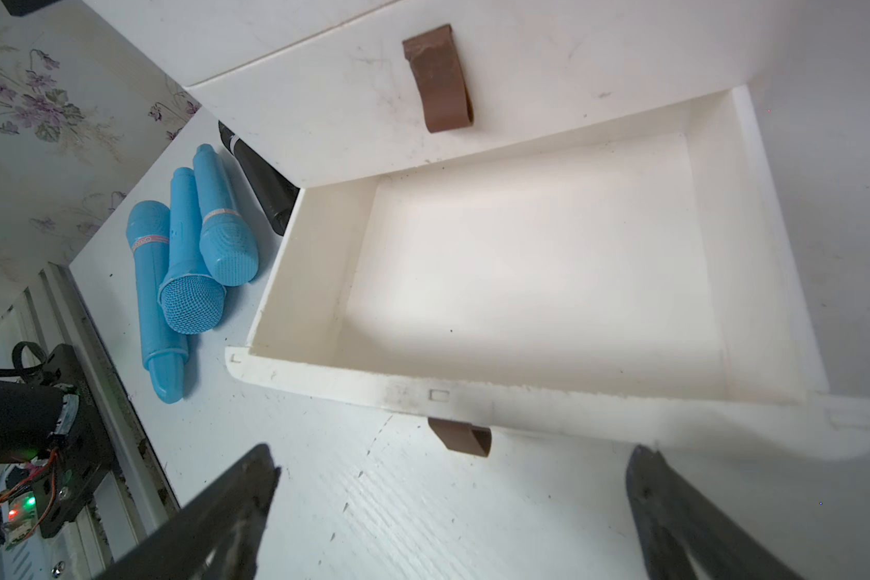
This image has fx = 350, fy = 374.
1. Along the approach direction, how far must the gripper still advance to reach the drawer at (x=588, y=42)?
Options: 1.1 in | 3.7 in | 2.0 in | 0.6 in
3.7 in
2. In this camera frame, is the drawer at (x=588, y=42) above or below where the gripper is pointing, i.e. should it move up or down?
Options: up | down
up
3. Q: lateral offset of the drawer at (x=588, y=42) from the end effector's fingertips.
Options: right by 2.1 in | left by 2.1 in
right by 2.1 in
